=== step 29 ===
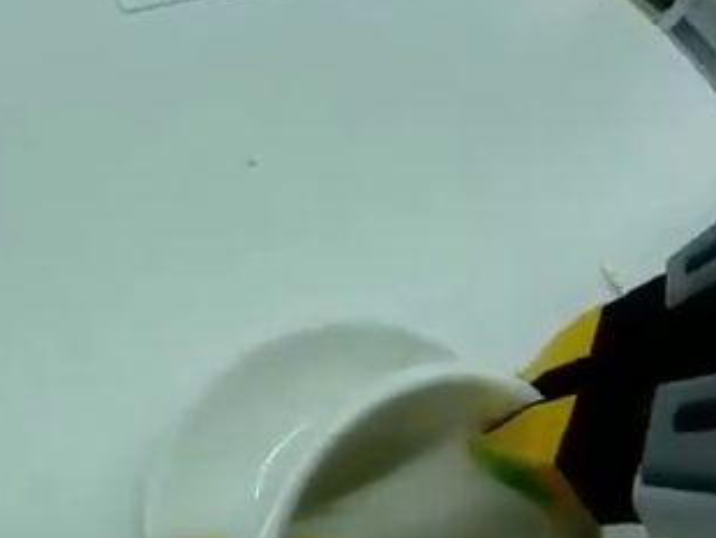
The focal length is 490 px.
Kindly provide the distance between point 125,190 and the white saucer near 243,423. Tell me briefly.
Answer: Straight line: 12.4 cm.
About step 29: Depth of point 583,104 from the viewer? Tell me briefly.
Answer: The camera is 36.2 cm from point 583,104.
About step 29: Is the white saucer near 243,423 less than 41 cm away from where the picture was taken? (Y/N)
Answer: Y
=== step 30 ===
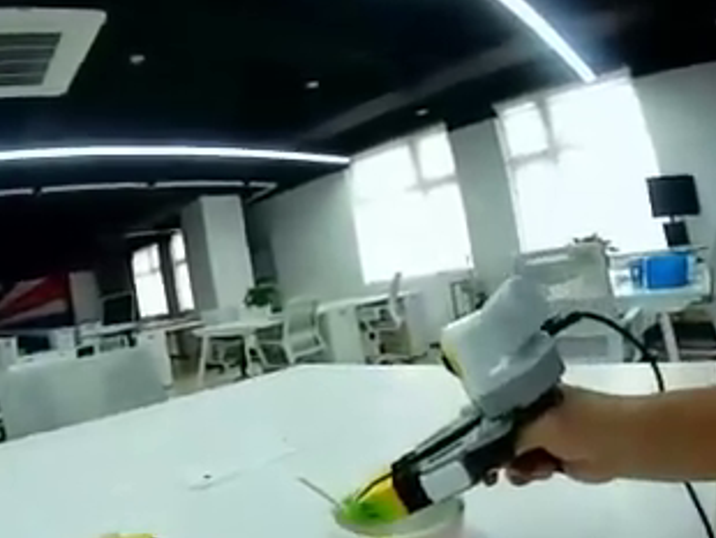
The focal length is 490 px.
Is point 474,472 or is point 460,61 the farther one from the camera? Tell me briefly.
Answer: Looks like point 460,61.
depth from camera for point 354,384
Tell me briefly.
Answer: Approximately 109.8 cm.
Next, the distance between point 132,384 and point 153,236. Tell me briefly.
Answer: Roughly 502.3 cm.
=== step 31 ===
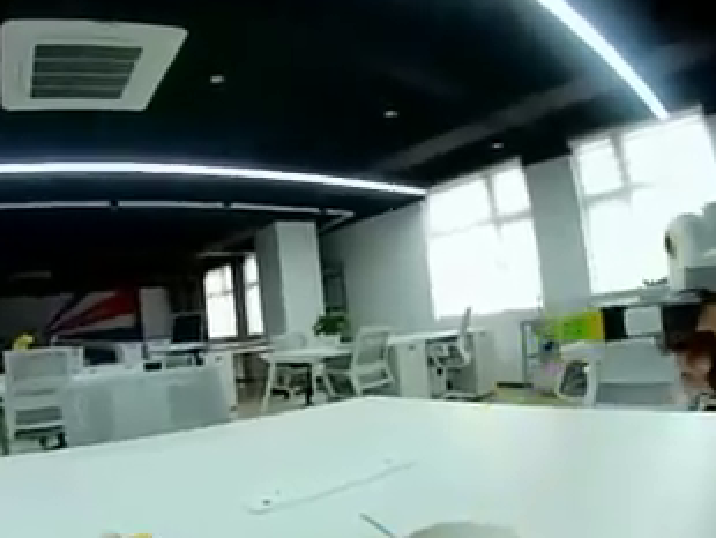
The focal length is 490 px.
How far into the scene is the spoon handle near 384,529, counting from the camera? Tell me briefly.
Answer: Depth: 48.7 cm.
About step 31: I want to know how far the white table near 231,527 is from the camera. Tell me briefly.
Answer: Its depth is about 50.7 cm.
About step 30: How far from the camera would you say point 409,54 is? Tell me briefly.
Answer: That's 364.4 cm.
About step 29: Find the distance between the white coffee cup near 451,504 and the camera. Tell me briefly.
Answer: Close to 12.2 cm.
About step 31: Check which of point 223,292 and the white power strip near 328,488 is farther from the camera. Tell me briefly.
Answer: It would be point 223,292.
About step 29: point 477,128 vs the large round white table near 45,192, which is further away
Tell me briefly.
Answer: Probably point 477,128.
